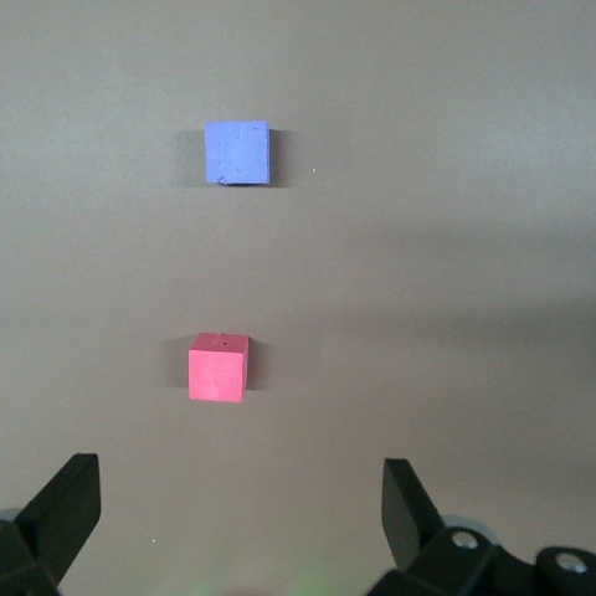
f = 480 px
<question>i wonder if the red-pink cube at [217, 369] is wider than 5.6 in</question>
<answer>no</answer>
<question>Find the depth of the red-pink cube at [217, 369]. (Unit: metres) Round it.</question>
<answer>0.53 m</answer>
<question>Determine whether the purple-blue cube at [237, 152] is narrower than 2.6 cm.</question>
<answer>no</answer>
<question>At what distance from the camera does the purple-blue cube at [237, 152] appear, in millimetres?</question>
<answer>474 mm</answer>
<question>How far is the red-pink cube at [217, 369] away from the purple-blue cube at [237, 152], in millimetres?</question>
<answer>230 mm</answer>
